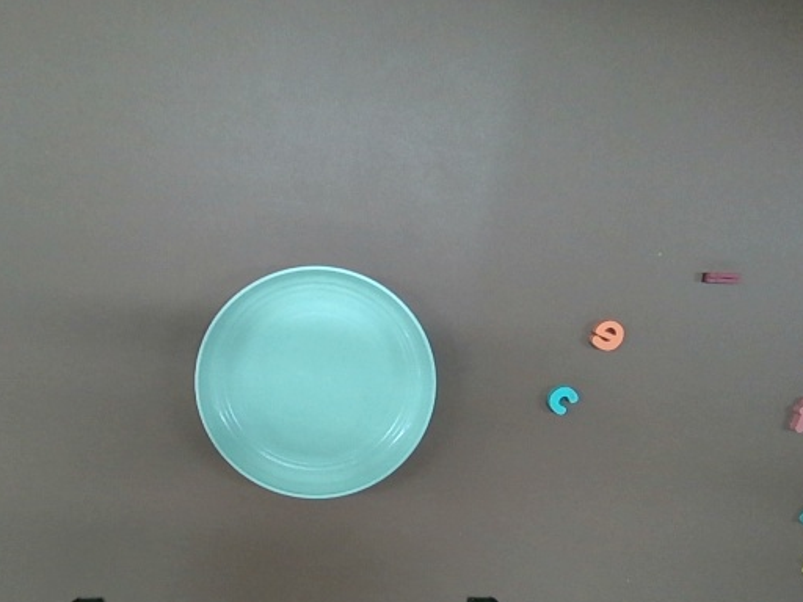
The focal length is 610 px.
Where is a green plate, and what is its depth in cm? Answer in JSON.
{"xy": [316, 373], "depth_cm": 51.6}
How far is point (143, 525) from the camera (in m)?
0.555
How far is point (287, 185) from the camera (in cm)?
48.4
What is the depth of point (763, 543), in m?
0.563
